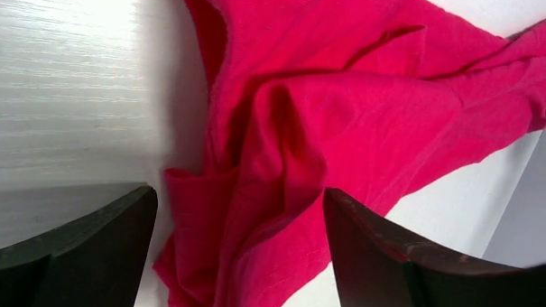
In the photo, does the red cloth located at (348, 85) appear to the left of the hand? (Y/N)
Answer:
N
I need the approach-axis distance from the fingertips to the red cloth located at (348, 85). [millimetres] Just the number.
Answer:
39
